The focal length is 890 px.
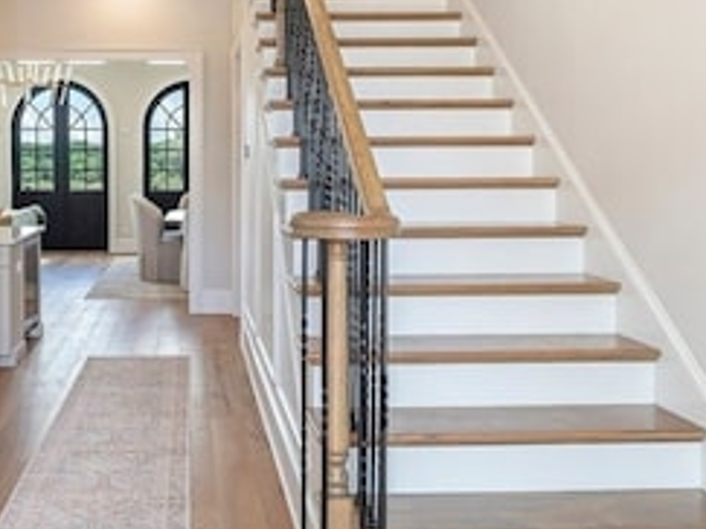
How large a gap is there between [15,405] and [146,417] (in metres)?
0.75

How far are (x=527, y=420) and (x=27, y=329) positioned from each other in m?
4.43

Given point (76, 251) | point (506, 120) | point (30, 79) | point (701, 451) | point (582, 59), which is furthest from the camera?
point (76, 251)

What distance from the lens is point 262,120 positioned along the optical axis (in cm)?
430

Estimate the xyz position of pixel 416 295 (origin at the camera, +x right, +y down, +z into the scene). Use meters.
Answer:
(0.20, 0.09, 3.19)

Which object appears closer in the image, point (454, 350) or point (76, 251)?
point (454, 350)

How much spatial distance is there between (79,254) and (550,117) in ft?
32.4

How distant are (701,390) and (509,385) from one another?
1.80ft

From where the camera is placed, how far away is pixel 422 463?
2723mm

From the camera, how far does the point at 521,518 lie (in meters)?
2.58

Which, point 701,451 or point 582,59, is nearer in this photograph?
point 701,451

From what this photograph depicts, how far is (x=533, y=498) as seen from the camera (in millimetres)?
2734

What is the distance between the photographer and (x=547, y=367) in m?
3.06

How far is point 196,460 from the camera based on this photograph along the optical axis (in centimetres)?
395

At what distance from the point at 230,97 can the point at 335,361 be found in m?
5.29

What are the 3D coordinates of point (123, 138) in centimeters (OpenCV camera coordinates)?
(-338, -185, 1264)

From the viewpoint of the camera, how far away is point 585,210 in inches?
141

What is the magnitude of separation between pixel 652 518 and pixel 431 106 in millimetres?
2141

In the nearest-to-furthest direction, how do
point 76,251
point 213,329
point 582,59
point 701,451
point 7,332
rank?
point 701,451 < point 582,59 < point 7,332 < point 213,329 < point 76,251

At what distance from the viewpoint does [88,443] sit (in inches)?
163

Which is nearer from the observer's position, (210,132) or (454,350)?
(454,350)

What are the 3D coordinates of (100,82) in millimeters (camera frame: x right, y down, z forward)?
(-3689, -2639, 12432)

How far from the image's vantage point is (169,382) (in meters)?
5.30
